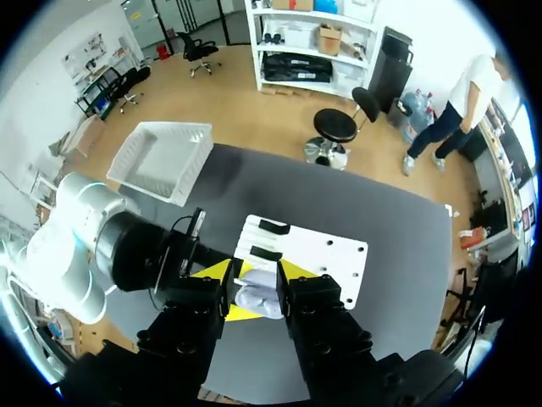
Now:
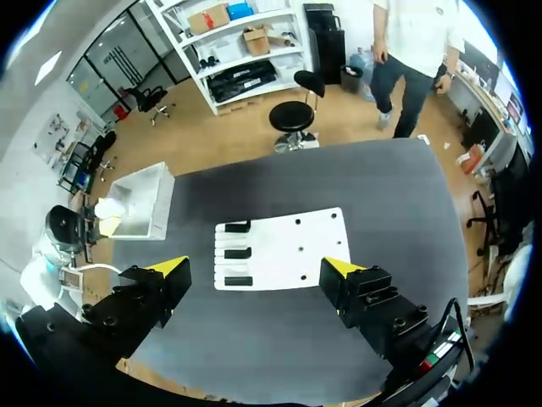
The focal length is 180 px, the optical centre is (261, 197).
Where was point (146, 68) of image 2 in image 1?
[205, 19]
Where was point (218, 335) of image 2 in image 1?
hidden
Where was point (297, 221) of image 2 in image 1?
[329, 242]
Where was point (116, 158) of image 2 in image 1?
[143, 94]
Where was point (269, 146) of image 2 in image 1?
[301, 142]
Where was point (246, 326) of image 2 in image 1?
[244, 322]
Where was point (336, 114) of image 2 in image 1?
[372, 140]
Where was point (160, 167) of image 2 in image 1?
[204, 129]
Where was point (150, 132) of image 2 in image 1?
[186, 82]
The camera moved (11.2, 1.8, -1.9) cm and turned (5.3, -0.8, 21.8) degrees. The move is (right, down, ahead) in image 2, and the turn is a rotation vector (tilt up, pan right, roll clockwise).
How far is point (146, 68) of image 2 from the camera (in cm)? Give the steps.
In image 1: (205, 19)
Lens distortion: too large to triangulate
Estimated depth ≈ 242.7 cm
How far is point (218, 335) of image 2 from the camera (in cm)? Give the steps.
In image 1: hidden, so can't triangulate
Estimated depth ≈ 31.6 cm
